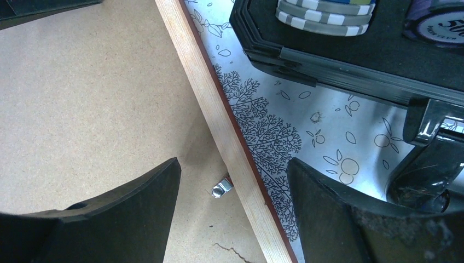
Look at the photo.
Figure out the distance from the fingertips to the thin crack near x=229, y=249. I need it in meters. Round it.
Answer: 0.06m
